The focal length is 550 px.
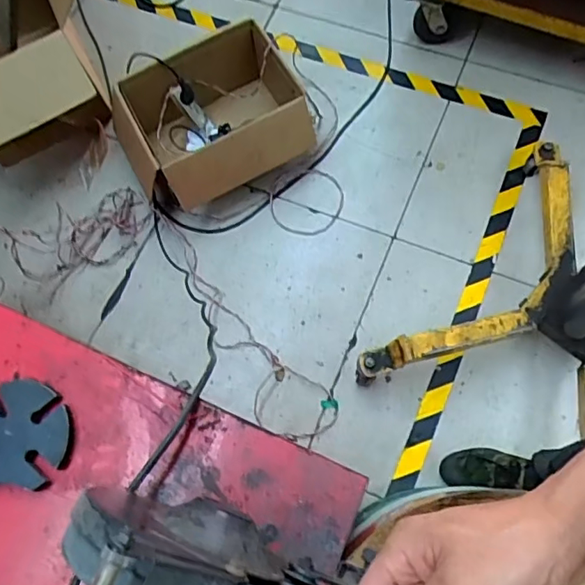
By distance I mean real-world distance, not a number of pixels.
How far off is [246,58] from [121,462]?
116.9cm

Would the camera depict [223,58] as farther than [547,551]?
Yes

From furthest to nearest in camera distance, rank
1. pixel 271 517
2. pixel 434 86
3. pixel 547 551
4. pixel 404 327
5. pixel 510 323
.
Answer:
pixel 434 86 → pixel 404 327 → pixel 510 323 → pixel 271 517 → pixel 547 551

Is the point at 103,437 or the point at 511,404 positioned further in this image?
the point at 511,404

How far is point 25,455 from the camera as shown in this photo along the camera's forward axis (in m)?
0.48

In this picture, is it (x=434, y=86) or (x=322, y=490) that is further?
(x=434, y=86)

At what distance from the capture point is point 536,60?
56.90 inches

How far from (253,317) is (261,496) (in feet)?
2.97

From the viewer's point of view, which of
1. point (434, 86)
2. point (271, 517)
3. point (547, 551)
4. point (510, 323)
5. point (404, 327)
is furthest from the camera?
point (434, 86)

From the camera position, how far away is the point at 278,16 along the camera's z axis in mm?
1625

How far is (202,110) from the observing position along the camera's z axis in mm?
1449

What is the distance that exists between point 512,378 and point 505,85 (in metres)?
0.78

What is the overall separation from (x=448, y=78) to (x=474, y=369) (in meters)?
0.78

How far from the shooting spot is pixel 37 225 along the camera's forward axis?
58.24 inches

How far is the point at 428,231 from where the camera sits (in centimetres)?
140.1

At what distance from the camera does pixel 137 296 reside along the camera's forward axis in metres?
1.39

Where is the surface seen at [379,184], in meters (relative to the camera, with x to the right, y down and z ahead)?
(0.229, -0.282, 1.445)

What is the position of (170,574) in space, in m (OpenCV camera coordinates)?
(-0.053, 0.123, 0.241)

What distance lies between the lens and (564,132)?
4.551 ft

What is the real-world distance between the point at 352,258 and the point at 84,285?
2.235 ft

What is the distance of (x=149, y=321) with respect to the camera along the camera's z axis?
1.37m

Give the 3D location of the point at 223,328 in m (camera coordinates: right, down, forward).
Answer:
(-0.169, 0.088, 1.345)

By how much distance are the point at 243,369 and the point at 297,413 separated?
0.546 feet
